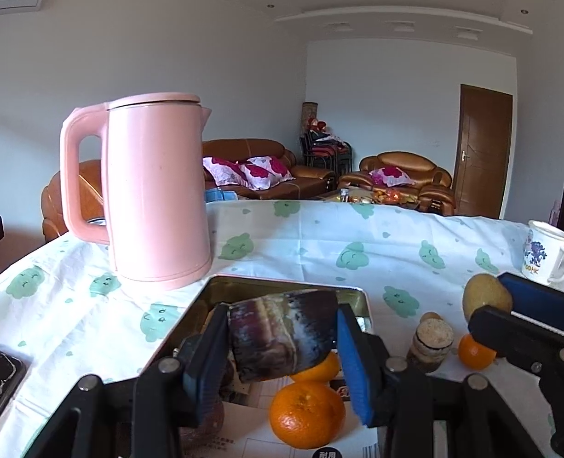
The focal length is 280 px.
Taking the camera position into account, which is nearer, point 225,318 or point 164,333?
point 225,318

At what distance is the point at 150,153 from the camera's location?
0.902 feet

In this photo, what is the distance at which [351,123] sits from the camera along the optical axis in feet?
14.05

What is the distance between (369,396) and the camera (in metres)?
0.07

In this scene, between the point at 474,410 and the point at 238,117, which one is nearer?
the point at 474,410

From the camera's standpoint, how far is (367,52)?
12.525 feet

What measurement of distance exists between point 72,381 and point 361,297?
26.9 cm

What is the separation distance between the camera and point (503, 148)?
314.8 cm

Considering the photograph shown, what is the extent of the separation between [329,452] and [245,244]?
33.0cm

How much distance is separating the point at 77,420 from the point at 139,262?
282 mm

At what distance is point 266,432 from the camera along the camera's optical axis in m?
0.15

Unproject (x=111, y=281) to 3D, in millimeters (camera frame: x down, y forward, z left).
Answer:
(67, 315, 224)

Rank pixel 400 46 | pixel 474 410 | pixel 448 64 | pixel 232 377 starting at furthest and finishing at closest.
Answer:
pixel 400 46
pixel 448 64
pixel 232 377
pixel 474 410

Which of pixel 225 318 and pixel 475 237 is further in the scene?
pixel 475 237

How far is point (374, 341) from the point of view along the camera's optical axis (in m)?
0.09

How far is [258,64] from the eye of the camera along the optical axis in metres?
3.42

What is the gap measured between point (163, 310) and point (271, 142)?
3.60 m

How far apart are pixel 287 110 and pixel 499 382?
178.97 inches

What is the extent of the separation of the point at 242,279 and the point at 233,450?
0.16 metres

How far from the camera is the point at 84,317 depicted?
9.37 inches

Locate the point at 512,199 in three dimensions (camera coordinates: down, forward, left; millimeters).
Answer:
(-481, 3118, -3403)

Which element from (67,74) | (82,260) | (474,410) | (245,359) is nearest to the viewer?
(474,410)

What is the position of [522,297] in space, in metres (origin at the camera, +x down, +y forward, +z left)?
(0.032, 0.097, -0.117)
